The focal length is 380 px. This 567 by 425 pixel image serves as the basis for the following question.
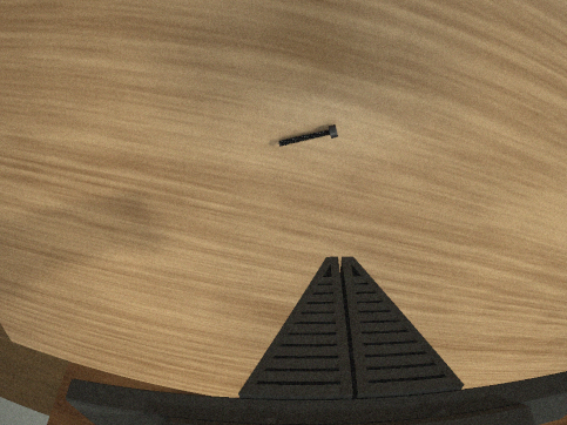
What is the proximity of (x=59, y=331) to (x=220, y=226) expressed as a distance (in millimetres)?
220

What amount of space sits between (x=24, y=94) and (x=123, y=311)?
17.2 cm

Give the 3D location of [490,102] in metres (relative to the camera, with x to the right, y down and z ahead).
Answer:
(0.092, -0.050, 0.148)

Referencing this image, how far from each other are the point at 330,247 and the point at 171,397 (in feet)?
0.488

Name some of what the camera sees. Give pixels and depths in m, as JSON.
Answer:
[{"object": "bolt", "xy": [310, 136], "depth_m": 0.163}]

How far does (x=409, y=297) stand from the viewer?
0.234 meters

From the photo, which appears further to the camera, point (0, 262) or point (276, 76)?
point (0, 262)

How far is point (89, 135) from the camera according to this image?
0.170 meters

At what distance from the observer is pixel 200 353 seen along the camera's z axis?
0.964 feet

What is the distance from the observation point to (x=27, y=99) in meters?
0.156

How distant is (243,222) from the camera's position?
20.0 cm

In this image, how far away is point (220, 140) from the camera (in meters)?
0.170

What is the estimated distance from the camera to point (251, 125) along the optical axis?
0.164 metres

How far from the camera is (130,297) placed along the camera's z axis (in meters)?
0.251

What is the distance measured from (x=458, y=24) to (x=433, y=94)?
33 millimetres

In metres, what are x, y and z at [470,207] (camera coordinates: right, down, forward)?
(0.099, -0.003, 0.186)

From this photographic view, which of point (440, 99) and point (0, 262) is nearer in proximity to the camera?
point (440, 99)
